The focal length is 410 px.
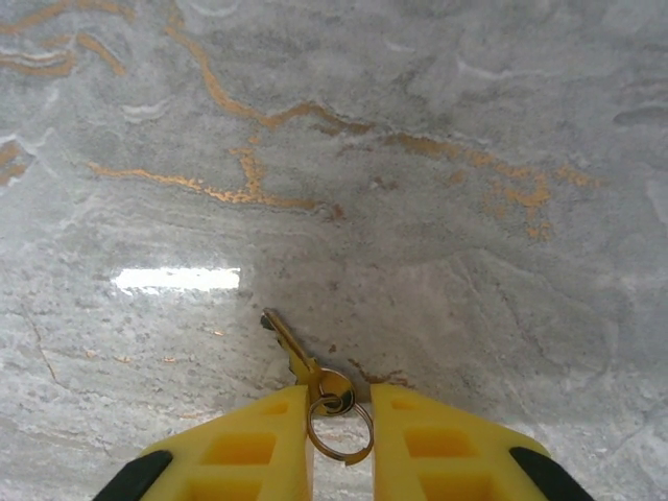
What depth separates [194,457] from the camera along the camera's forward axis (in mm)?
63

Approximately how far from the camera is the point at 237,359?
0.091 m

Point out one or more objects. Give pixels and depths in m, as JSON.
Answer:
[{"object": "marbled table", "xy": [438, 157], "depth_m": 0.071}, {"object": "key", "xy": [292, 347], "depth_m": 0.087}]

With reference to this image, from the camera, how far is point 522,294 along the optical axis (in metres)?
0.081

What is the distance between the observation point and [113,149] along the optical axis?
0.074 metres

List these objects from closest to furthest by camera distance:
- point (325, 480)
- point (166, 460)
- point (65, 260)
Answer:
point (166, 460), point (65, 260), point (325, 480)

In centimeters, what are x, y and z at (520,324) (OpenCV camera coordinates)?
(3.8, 1.5, 8.4)

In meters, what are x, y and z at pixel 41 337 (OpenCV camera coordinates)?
(-0.066, 0.020, 0.091)

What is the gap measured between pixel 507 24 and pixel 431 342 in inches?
2.36

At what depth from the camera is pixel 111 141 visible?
0.073m

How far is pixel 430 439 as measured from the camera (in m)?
0.072

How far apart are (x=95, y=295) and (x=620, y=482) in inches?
5.16

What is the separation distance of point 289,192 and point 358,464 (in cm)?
7.1

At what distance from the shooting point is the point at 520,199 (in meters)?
0.073

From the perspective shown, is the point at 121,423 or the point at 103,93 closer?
the point at 103,93

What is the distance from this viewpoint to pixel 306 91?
2.68 inches

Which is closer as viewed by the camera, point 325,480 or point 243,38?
point 243,38

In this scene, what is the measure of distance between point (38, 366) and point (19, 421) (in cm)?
2.0
